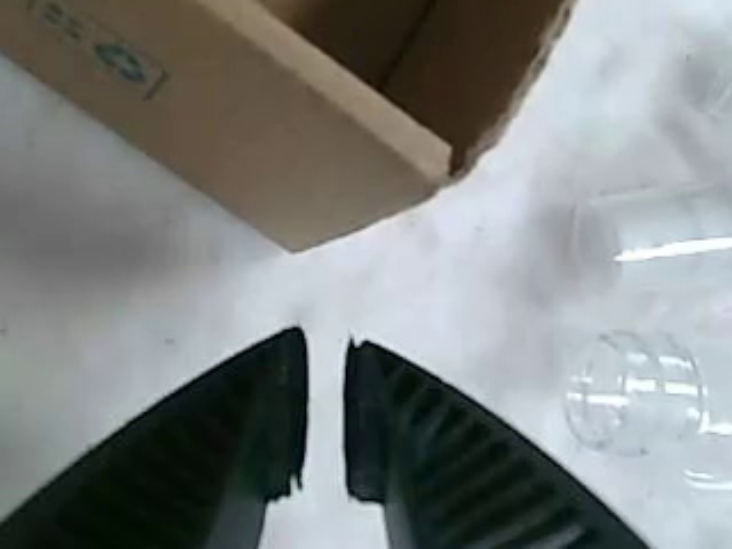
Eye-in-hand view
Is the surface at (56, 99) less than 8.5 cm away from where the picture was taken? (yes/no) no
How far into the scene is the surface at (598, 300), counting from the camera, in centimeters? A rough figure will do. about 21 cm
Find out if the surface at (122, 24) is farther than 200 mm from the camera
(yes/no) no
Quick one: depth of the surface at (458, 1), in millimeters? about 183 mm
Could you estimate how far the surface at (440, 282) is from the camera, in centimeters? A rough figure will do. about 20 cm
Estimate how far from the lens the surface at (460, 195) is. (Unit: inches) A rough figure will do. about 8 in
